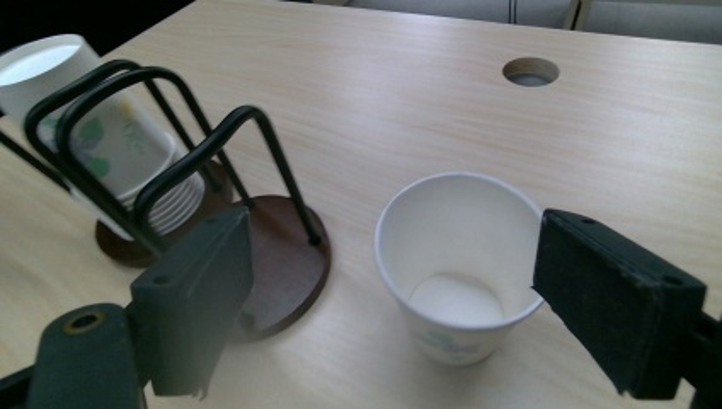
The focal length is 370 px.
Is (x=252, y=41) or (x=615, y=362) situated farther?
(x=252, y=41)

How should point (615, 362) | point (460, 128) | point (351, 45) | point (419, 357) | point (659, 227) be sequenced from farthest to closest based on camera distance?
point (351, 45) > point (460, 128) > point (659, 227) > point (419, 357) > point (615, 362)

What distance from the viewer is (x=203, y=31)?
518 millimetres

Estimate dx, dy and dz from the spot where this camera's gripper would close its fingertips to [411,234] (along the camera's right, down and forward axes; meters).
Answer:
(0.018, 0.009, 0.082)

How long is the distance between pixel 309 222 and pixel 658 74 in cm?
31.9

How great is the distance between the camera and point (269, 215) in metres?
0.263

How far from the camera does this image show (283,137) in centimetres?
33.7

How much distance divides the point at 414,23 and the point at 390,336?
372 mm

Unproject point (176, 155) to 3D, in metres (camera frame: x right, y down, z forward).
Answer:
(-0.129, -0.034, 0.259)

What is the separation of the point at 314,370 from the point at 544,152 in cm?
22.1

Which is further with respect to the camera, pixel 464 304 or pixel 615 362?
pixel 464 304

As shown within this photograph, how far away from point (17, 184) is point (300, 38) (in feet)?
1.096

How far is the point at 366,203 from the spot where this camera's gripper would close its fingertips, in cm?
16.0

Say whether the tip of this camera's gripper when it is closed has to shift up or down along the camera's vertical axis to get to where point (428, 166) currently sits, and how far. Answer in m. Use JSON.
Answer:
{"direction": "up", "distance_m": 0.036}

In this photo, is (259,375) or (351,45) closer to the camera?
(259,375)

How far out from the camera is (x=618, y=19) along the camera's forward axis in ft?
4.082

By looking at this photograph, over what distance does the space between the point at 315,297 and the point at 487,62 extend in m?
0.283

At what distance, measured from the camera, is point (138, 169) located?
0.233 metres

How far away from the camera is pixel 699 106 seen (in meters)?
0.280

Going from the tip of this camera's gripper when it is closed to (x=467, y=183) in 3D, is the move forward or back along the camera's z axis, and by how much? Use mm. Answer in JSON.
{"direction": "forward", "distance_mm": 64}

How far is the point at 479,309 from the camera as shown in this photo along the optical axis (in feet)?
0.686

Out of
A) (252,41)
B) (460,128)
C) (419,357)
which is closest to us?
(419,357)

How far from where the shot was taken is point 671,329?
6.2 centimetres

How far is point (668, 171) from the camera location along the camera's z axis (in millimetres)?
247

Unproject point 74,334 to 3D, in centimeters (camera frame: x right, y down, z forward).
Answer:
(-4.4, 2.0, 5.7)

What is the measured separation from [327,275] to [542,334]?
0.415 feet

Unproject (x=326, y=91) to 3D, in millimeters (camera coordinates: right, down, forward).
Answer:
(-34, -114, 375)
